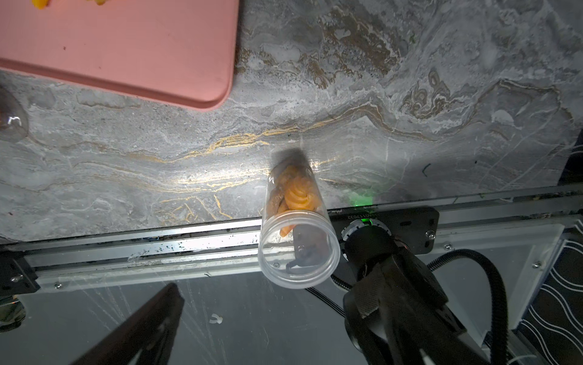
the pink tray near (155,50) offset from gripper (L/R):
0.133 m to the left
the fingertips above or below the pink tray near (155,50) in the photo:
below
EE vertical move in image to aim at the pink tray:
up
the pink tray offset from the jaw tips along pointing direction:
0.178 m
